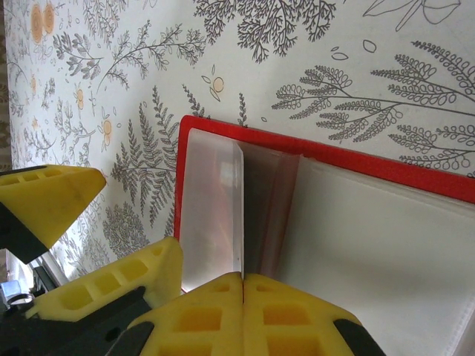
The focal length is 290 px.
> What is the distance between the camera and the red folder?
Approximately 8.3cm
